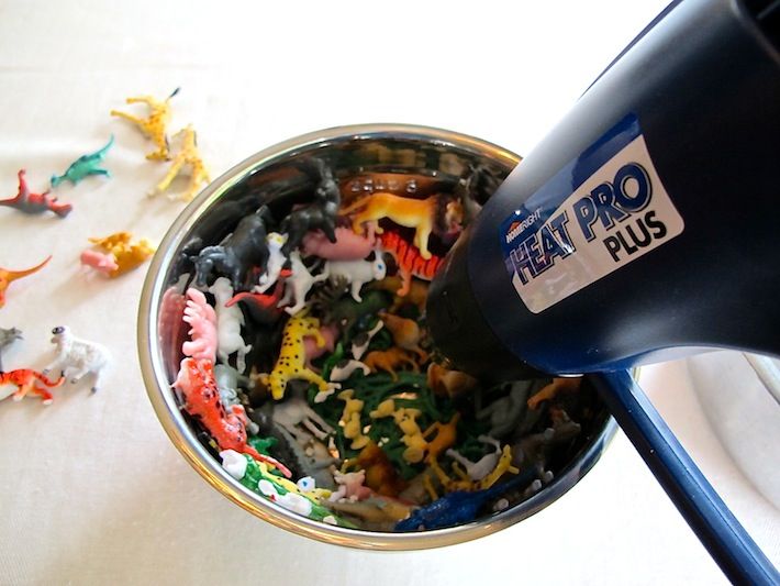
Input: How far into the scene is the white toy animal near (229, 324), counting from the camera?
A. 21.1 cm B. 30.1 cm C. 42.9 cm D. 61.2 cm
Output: C
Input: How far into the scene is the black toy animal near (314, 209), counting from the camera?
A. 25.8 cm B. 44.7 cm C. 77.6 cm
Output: B
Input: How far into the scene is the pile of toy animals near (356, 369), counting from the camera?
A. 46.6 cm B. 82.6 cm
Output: A
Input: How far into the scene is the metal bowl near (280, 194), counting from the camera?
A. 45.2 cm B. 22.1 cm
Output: A
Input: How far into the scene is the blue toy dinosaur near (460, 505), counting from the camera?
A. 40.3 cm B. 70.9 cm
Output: A
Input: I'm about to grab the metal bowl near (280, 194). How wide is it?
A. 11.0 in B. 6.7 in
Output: B
